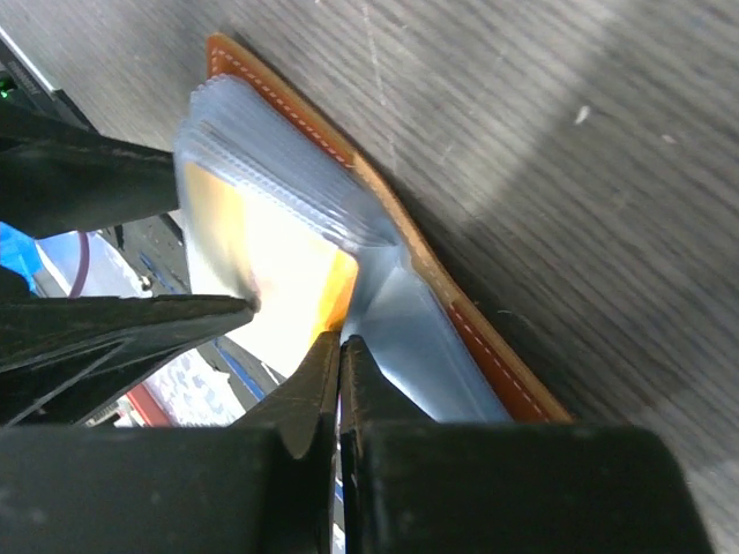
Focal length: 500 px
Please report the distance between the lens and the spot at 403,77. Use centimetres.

10.5

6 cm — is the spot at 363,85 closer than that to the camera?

Nope

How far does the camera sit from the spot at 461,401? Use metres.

0.124

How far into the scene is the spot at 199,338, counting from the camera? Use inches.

6.3

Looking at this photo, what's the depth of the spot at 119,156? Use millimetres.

150

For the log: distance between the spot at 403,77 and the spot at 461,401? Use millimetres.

76

